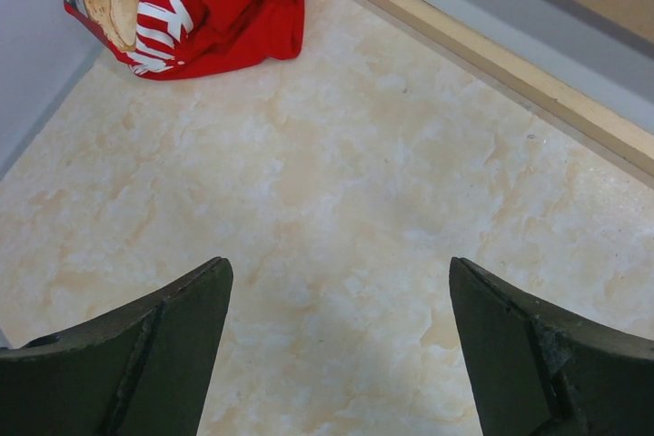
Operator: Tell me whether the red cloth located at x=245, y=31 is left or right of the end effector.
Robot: left
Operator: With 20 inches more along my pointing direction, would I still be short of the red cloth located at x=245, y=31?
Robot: No
